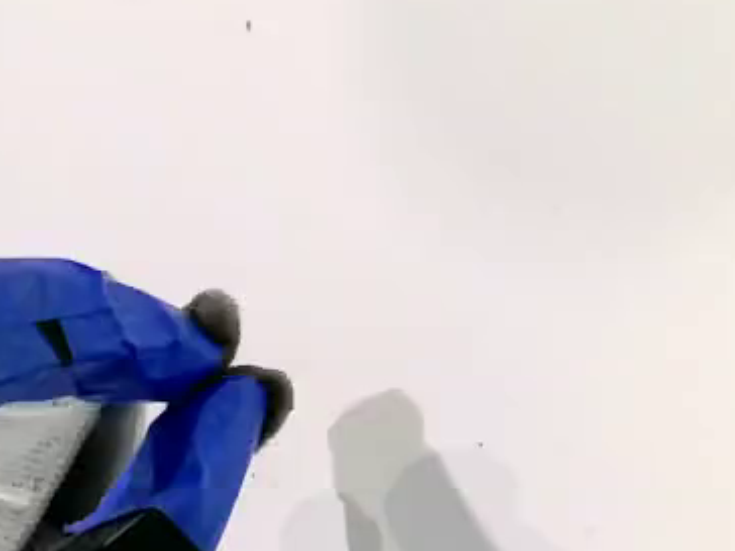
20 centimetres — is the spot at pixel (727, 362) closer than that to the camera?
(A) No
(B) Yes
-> B
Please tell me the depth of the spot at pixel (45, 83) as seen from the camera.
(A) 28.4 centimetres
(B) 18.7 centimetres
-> A
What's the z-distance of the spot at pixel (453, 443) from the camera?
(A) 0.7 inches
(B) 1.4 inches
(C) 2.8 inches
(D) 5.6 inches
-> D
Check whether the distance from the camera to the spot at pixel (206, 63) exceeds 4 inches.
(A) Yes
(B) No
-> A
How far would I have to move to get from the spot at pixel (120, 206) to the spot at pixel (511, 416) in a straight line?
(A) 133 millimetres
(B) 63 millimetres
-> A
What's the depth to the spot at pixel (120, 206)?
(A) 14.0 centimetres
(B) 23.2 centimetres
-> B
